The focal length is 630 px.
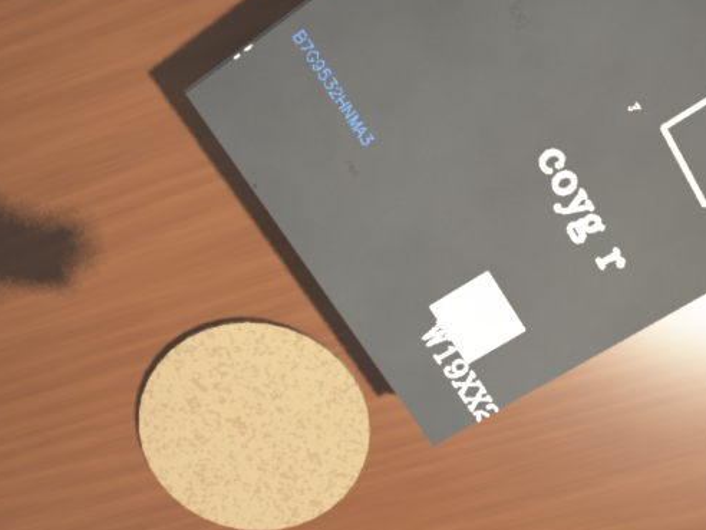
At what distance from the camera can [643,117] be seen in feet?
0.640

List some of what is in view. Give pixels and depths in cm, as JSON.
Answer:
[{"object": "book", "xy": [515, 141], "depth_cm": 19.6}, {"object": "coaster", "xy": [254, 424], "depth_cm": 24.7}]

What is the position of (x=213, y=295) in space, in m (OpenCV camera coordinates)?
(-0.053, 0.011, 0.237)

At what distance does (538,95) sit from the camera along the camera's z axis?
0.193 m

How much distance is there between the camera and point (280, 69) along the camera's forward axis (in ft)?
0.622

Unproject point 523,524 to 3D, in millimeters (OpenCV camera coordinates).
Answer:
(70, 107, 265)

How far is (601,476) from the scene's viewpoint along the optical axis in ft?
0.851

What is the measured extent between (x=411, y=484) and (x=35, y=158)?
0.193 metres

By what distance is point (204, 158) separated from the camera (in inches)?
8.81

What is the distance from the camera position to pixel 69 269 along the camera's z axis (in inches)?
9.21

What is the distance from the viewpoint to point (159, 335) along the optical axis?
24.1 cm

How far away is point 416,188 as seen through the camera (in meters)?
0.200

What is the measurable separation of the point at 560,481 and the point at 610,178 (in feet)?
0.422

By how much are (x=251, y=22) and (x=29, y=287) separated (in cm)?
13.0

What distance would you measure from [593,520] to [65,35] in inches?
10.82
